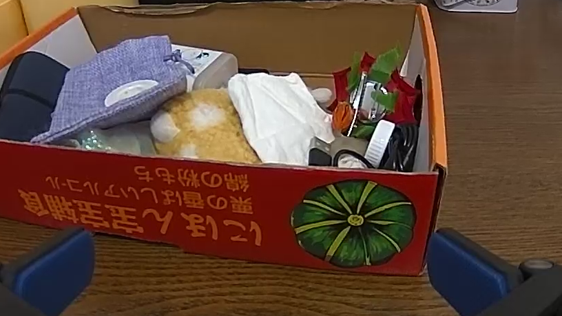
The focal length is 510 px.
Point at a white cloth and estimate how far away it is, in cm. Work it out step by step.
Pixel: (282, 115)
Edges: (249, 73), (307, 155)
Size in pixels = √((307 - 249)² + (155 - 73)²) = 100 px
Real size ≈ 6.1 cm
Distance = focal length × real size / size in pixels = 510 × 6.1 / 100 = 31.1 cm
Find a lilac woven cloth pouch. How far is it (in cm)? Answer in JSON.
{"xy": [113, 75], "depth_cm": 35.3}
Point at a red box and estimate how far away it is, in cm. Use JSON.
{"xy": [217, 208], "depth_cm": 25.2}
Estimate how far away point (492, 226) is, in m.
0.278
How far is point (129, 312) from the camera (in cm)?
24.6
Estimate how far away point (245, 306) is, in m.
0.246
